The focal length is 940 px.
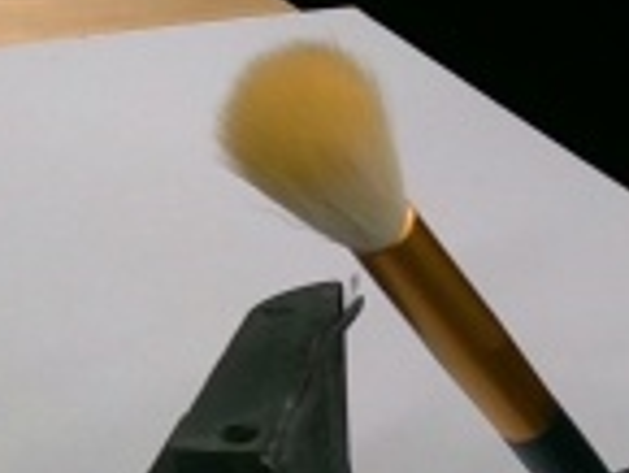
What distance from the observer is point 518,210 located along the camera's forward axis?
46.0cm

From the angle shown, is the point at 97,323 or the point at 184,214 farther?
the point at 184,214

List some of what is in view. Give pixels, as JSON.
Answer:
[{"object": "makeup brush", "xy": [457, 327]}]

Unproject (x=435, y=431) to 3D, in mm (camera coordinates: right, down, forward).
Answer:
(42, 67, 315)

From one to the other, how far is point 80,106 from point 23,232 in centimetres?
9.8

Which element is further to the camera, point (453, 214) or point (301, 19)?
point (301, 19)

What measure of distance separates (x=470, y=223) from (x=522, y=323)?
0.232ft

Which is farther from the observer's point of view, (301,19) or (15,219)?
(301,19)

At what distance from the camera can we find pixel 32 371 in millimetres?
295

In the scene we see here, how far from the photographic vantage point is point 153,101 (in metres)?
0.450

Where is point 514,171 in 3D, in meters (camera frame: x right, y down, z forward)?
(0.107, -0.034, 0.495)

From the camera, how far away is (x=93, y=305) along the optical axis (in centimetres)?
32.5

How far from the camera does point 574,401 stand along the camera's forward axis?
348 mm

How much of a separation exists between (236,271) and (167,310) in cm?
3.8

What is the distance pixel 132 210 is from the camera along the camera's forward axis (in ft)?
1.234

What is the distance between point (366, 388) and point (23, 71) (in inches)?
8.80

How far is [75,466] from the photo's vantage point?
269 mm

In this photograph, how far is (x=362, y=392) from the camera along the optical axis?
0.322 meters
